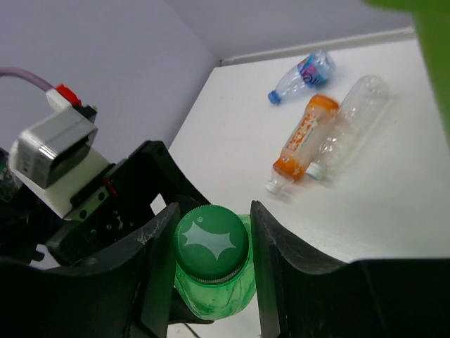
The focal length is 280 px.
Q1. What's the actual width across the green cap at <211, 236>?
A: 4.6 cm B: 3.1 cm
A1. B

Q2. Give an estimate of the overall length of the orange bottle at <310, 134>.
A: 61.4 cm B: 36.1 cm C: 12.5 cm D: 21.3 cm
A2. D

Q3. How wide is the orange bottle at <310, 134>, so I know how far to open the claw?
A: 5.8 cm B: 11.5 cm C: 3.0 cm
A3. A

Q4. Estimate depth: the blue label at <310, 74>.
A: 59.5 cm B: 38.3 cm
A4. A

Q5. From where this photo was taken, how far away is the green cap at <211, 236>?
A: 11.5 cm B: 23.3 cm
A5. A

